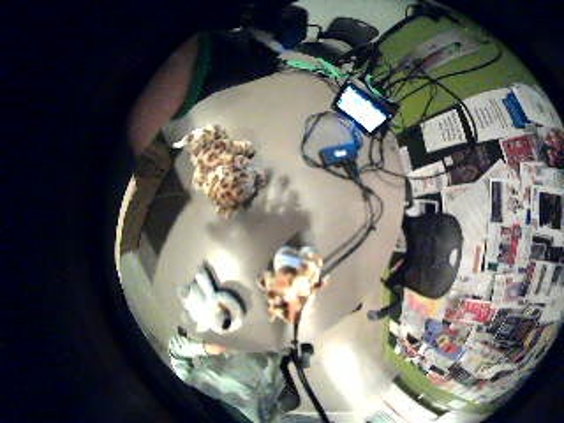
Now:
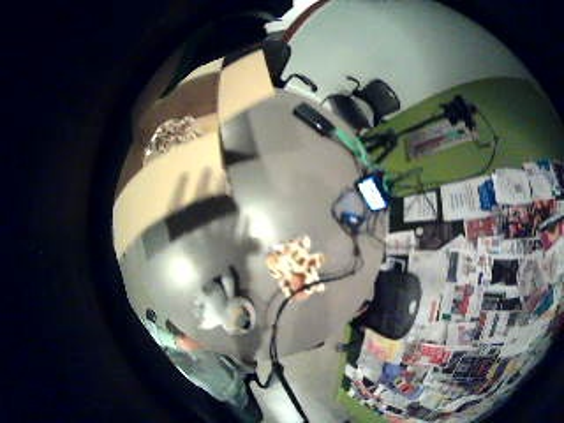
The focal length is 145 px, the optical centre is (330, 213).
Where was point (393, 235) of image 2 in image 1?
[417, 171]
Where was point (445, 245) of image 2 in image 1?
[482, 175]
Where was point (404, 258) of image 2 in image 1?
[436, 197]
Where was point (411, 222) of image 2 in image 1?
[436, 151]
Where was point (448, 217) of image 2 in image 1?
[480, 138]
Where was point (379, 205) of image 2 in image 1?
[377, 121]
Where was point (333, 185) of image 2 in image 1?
[305, 116]
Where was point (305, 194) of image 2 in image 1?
[265, 138]
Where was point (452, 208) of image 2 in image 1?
[481, 127]
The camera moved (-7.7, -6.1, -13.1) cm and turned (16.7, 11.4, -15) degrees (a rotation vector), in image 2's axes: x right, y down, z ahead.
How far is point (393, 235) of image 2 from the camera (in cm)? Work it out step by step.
Same point in image 1: (417, 171)
Lens distortion: too large to triangulate
Depth ≈ 103.3 cm
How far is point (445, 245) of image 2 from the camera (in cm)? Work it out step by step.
Same point in image 1: (482, 175)
Lens distortion: too large to triangulate
Depth ≈ 67.8 cm
